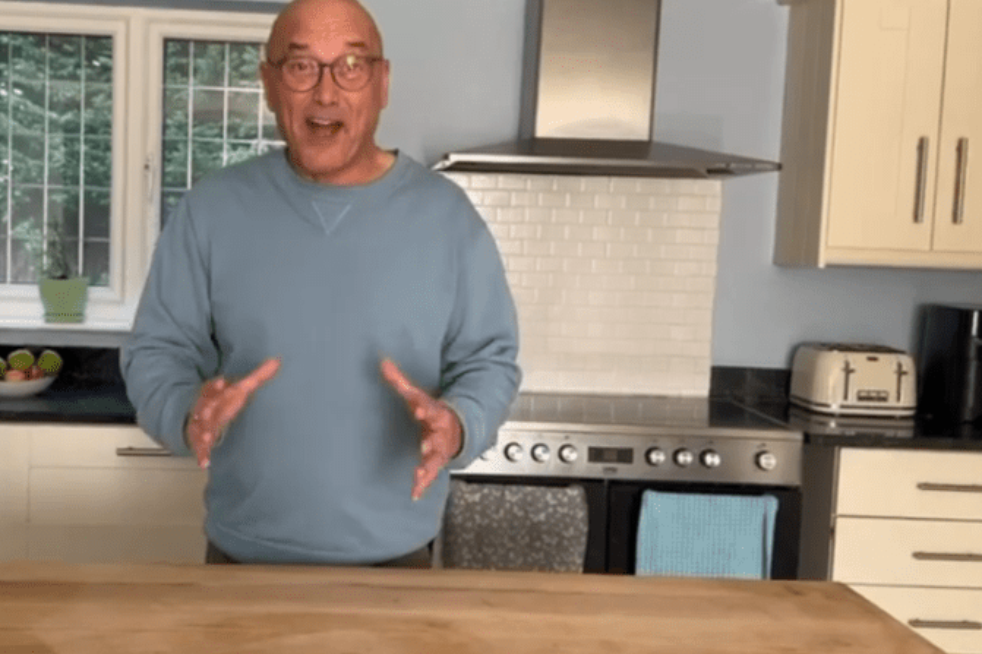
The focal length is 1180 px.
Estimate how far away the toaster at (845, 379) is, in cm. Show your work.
Edge pixels: (790, 377), (916, 382)
Physical size ≈ 36.8 cm
Apparent size = √((916 − 790)² + (382 − 377)²) = 126 px
Distance from the camera = focal length × physical size ÷ apparent size = 1180 × 36.8 ÷ 126 = 344.6 cm
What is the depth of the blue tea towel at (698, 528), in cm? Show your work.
Edge pixels: (636, 532), (773, 538)
Physical size ≈ 35.3 cm
Apparent size = √((773 − 636)² + (538 − 532)²) = 137 px
Distance from the camera = focal length × physical size ÷ apparent size = 1180 × 35.3 ÷ 137 = 304.0 cm
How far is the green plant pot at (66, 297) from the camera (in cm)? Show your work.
Edge pixels: (40, 299), (88, 299)
Physical size ≈ 14.8 cm
Apparent size = 88 − 40 = 48 px
Distance from the camera = focal length × physical size ÷ apparent size = 1180 × 14.8 ÷ 48 = 363.8 cm
